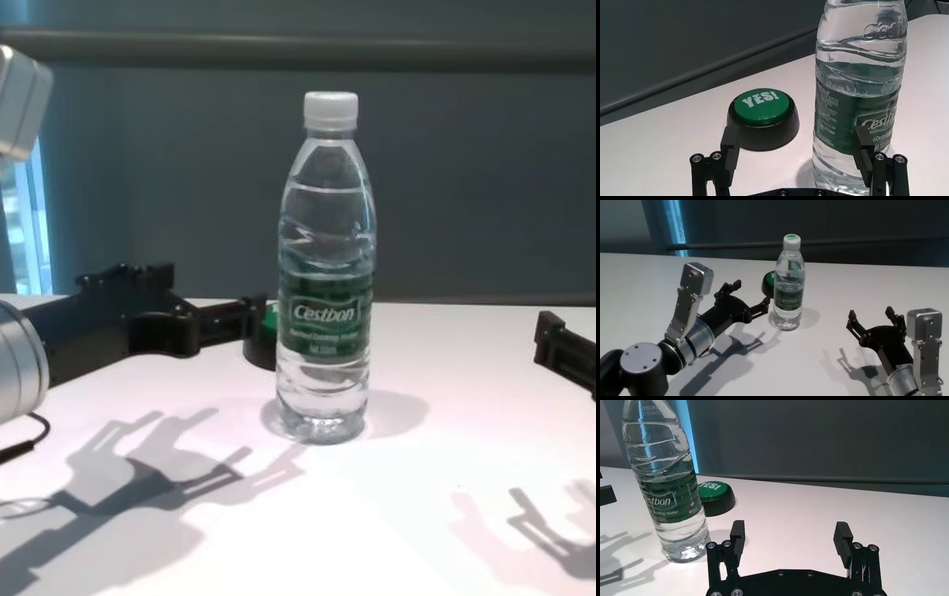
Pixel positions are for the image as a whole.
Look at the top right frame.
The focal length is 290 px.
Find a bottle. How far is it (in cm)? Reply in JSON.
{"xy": [861, 64], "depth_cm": 17.9}
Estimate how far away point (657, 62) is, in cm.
70.9
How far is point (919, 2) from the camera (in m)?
1.073
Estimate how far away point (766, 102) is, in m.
0.323
